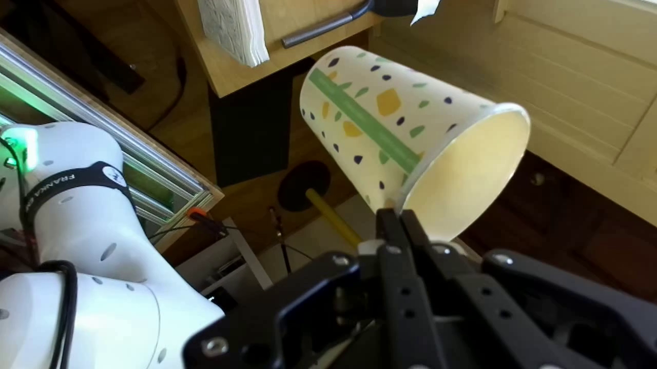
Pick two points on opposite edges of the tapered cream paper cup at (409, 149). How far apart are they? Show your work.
Physical size ≈ 12.5 cm
Edge pixels: (301, 110), (505, 184)
Size in the image = √((505 − 301)² + (184 − 110)²) = 217 px
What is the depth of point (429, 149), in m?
0.150
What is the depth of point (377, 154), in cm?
17.2
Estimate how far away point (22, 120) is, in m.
0.531
